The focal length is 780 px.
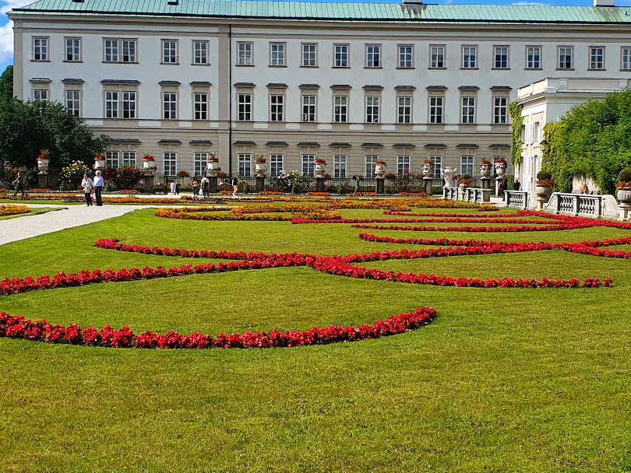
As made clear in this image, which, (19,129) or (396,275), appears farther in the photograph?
(19,129)

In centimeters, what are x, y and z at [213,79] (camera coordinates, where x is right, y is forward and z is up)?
(-698, 5299, 1082)

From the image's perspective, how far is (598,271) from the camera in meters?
11.0

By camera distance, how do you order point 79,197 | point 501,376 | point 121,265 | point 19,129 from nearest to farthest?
1. point 501,376
2. point 121,265
3. point 79,197
4. point 19,129

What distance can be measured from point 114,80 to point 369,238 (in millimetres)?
40820

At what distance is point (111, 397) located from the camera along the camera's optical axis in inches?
200

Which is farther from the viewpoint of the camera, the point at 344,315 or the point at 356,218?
the point at 356,218

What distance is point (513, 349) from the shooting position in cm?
626

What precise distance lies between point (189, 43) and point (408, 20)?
15197mm

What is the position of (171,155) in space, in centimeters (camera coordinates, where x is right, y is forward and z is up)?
(-980, 5290, 559)

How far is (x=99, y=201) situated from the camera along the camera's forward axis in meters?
29.4

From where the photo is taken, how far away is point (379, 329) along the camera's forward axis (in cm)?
688

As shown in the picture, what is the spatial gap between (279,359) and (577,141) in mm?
28457

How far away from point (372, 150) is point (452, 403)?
49414mm

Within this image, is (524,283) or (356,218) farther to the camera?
(356,218)

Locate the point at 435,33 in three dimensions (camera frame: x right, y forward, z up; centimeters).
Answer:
(836, 5341, 1424)

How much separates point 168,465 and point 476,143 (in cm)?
5138

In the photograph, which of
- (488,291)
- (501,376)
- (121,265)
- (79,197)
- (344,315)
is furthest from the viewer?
(79,197)

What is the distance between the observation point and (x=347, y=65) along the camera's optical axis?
5384cm

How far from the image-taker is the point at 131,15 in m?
51.5

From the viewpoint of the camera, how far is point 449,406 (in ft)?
15.9

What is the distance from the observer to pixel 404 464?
4.01 metres

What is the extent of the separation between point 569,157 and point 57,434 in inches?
1230
